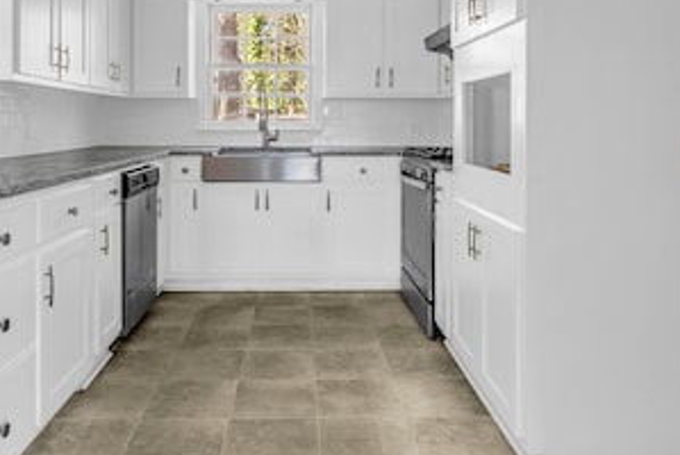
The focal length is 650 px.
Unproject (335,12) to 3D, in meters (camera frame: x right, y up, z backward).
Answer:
(-0.04, 1.55, -4.45)

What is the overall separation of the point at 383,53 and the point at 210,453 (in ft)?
10.0

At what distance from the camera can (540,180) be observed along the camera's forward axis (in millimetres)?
2026

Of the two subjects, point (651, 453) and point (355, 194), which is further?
point (355, 194)

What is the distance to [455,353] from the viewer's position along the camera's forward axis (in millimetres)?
3116

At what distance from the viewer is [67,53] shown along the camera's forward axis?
319 cm

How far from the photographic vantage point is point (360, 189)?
4.22 m

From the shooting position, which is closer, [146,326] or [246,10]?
[146,326]

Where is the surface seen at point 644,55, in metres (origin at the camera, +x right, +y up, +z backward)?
(0.94, 0.54, -1.98)

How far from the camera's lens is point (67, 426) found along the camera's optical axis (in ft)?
8.08

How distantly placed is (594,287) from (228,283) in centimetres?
268

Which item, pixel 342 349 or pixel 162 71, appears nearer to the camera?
pixel 342 349

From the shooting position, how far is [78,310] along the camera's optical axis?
2.61m

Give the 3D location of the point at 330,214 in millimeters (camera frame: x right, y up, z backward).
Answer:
(-70, 102, -4221)

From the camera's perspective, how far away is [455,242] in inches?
118

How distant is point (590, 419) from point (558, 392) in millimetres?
132

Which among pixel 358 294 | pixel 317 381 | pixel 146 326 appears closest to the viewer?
pixel 317 381

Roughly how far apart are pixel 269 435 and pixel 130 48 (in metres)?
3.04

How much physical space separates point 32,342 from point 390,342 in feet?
5.86

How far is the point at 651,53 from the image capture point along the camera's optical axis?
6.49 feet

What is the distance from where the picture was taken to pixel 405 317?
12.6 ft

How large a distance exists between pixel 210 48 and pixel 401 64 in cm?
142

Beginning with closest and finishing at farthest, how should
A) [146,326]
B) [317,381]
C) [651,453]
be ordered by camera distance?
[651,453], [317,381], [146,326]
